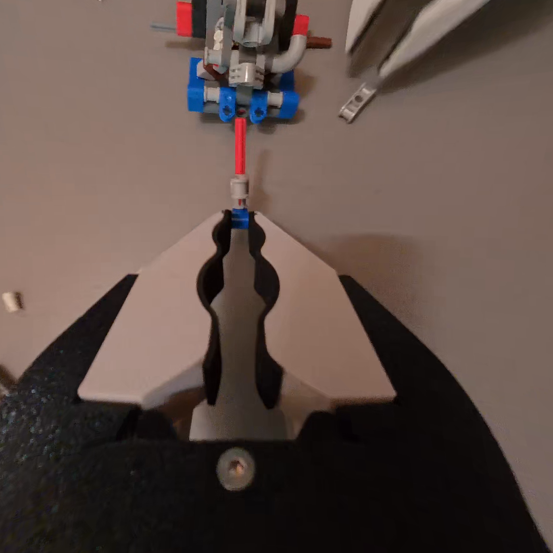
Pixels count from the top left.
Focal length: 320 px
If you measured from the camera, would pixel x=100, y=303 or pixel x=256, y=95 be closer? Reply in plain English. Pixel x=100, y=303, by the look of it.
Distance of pixel x=363, y=323 from the lens? Measure in cm. Reply in plain English. I'd say 8.5 cm.
Is pixel x=110, y=397 more than 10 cm from where the picture was taken? Answer yes or no. No
